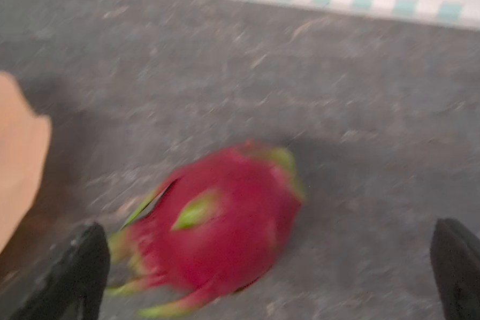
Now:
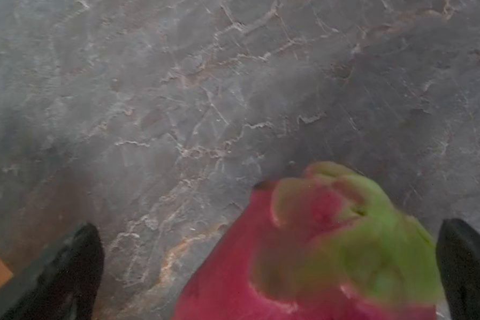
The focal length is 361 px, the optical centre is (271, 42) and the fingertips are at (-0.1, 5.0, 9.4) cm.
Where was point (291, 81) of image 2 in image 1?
[257, 137]
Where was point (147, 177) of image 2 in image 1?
[141, 152]
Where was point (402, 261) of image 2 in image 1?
[299, 189]
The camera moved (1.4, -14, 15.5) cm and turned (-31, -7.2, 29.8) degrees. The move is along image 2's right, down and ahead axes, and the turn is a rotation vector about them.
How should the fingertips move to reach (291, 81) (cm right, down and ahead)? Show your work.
In image 1: (257, 137)
Lens distortion: small
Without the rotation = (257, 137) rotated by (31, 7.2, -29.8) degrees = (300, -72)
Parallax in y = -72 - 81 = -153 px
Pixels from centre = -72 - 42 = -114 px
Depth = (focal length × move down - pixels from centre × move ahead) / parallax = (361 × (-14) - (-114) × 15.5) / (-153) = (-5054 - (-1767)) / (-153) = -3287 / (-153) = 21.5 cm
Right of the camera = (x - centre x) × depth / focal length = (291 - 271) × 21.5 / 361 = 1.2 cm
Down from the camera = (y - centre y) × depth / focal length = (81 - 42) × 21.5 / 361 = 2.3 cm
From the fingertips = (right, down, depth) - fingertips = (1.2, 2.3, 21.5) - (-0.1, 5.0, 9.4) = (1.3, -2.7, 12.1) cm
Between the fingers? no
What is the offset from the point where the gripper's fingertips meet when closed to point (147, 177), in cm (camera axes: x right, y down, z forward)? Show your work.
In image 1: (141, 152)
Lens distortion: small
Without the rotation = (141, 152) rotated by (31, 7.2, -29.8) degrees = (212, -5)
Parallax in y = -5 - 177 = -182 px
Pixels from centre = -5 - 42 = -47 px
Depth = (focal length × move down - pixels from centre × move ahead) / parallax = (361 × (-14) - (-47) × 15.5) / (-182) = (-5054 - (-728.5)) / (-182) = -4325.5 / (-182) = 23.8 cm
Right of the camera ≈ -8.1 cm
Down from the camera ≈ 8.3 cm
From the fingertips = (right, down, depth) - fingertips = (-8.1, 8.3, 23.8) - (-0.1, 5.0, 9.4) = (-8.0, 3.3, 14.4) cm
Between the fingers? no
